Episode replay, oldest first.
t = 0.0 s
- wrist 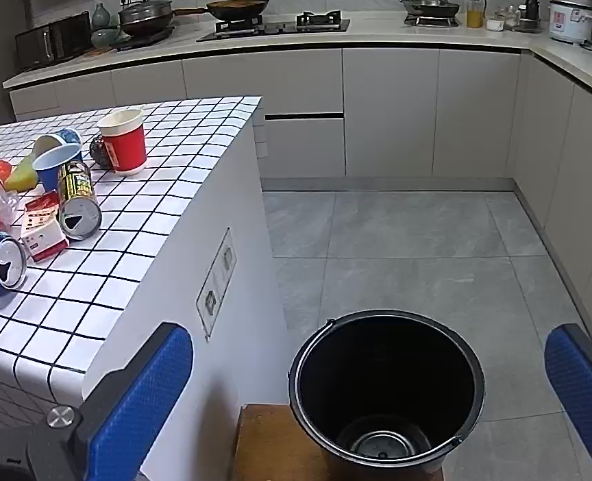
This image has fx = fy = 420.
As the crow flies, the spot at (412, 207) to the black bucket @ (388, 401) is 1.4 meters.
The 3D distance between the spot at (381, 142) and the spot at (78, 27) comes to 1.9 meters.
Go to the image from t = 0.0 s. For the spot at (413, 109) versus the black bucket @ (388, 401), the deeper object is the spot at (413, 109).
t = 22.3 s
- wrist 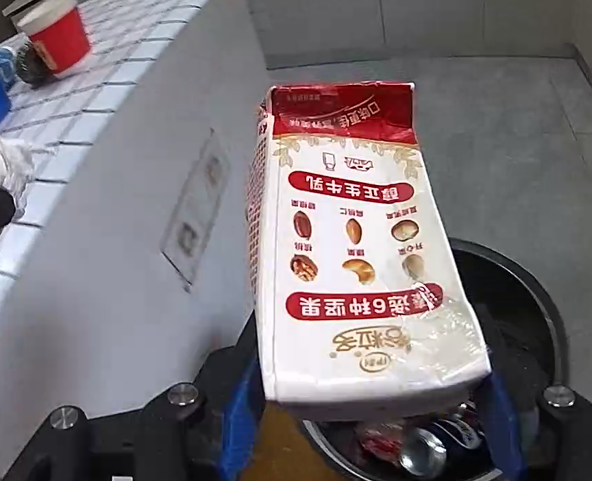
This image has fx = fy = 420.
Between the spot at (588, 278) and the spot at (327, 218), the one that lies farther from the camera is the spot at (588, 278).
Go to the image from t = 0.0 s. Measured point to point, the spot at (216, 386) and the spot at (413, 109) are 1.6 meters apart.
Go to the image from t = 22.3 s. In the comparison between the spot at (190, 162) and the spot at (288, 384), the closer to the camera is the spot at (288, 384).
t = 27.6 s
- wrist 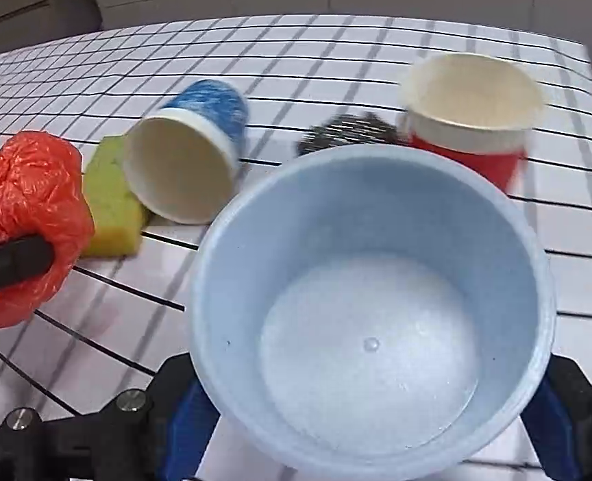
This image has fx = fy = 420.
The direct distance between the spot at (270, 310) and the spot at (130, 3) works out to 2.1 meters.
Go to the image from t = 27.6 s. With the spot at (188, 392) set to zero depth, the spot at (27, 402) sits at 0.1 meters.
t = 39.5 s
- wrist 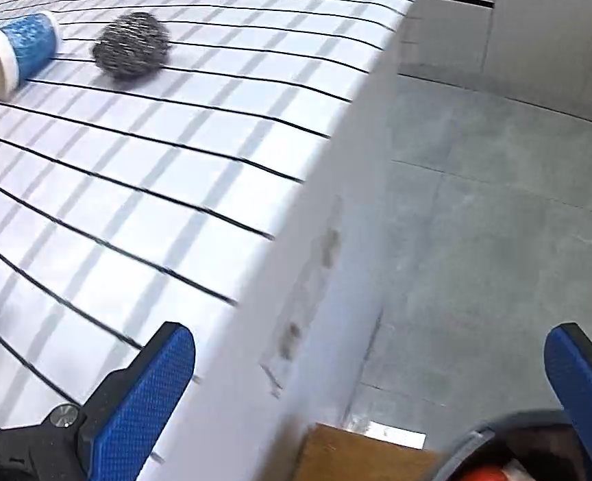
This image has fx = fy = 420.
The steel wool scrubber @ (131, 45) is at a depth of 0.3 meters.
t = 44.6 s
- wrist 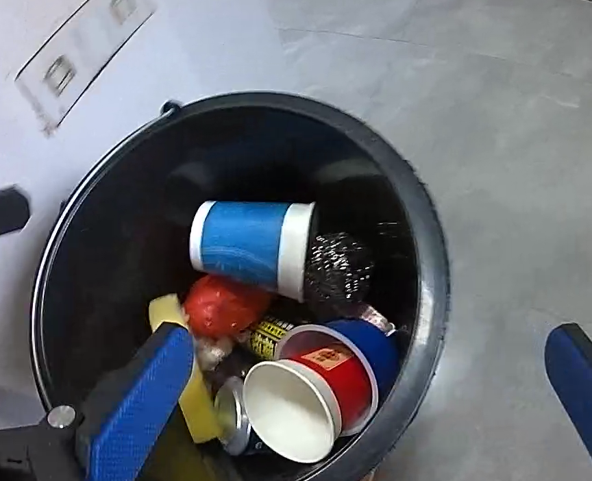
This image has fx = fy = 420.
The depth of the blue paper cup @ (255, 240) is 0.3 meters.
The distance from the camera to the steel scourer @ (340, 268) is 0.3 meters.
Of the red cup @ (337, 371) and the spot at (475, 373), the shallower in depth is the red cup @ (337, 371).
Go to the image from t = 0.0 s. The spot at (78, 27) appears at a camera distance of 2.1 meters.
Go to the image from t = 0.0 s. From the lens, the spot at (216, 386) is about 0.6 meters away.
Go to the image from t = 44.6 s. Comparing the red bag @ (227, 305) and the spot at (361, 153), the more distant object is the red bag @ (227, 305).
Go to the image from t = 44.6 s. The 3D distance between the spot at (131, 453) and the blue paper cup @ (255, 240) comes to 0.2 meters.
